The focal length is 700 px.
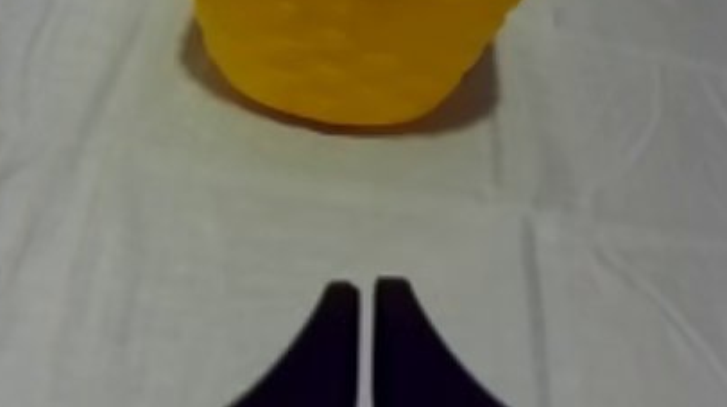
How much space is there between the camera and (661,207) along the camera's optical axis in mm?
370

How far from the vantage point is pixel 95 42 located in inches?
14.94

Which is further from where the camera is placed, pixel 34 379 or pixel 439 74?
pixel 439 74

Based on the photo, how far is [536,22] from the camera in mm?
464

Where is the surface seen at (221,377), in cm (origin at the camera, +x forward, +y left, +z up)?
(27.0, 5.7, -7.0)

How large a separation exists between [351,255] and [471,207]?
0.232ft

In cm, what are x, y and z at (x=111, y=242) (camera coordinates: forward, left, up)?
(29.9, 11.3, -1.8)

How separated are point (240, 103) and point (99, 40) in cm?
10.1

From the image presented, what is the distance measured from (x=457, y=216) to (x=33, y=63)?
25.2 centimetres

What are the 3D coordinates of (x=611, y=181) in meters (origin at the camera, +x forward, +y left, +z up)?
(0.376, -0.140, 0.012)

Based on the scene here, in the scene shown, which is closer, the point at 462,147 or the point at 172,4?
the point at 462,147

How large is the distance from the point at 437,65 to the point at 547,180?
9.2cm

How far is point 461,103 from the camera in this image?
396 millimetres

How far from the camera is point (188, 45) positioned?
1.278 feet

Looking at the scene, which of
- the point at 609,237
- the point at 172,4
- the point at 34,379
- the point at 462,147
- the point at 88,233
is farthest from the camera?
the point at 172,4

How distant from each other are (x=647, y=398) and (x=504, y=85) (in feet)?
0.679

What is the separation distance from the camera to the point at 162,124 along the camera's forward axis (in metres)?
0.348

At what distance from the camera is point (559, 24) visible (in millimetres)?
466

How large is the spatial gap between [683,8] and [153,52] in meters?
0.421

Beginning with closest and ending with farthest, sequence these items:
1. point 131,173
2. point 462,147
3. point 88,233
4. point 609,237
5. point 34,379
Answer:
1. point 34,379
2. point 88,233
3. point 131,173
4. point 609,237
5. point 462,147

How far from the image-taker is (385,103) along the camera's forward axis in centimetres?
34.7

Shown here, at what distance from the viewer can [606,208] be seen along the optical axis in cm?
36.2

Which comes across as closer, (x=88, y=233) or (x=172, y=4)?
(x=88, y=233)
